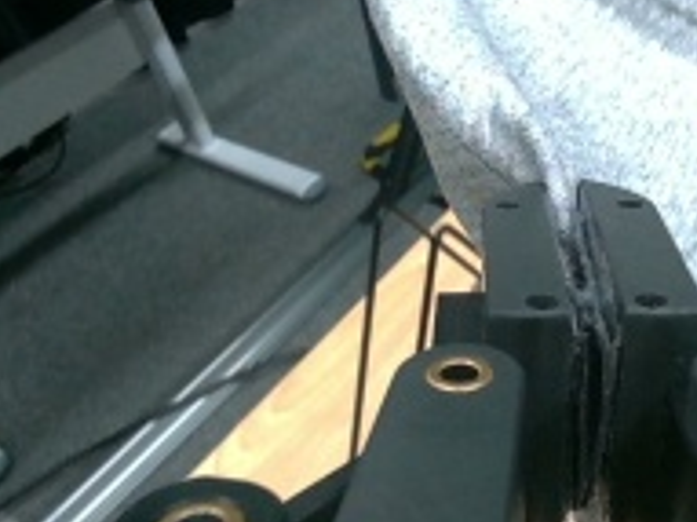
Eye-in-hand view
[request] I'd like the distance from the camera to pixel (63, 377). I need it in millimetres. No need to be exact.
[reply] 1524 mm
[request] Where along the depth axis is pixel (556, 23), counting from the camera? I need it in millimetres. No need to be exact.
[reply] 151 mm
[request] Camera distance of the fabric at (665, 27)? I need it in millimetres. No need to be exact.
[reply] 150 mm
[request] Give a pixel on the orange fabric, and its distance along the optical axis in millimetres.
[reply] not in frame
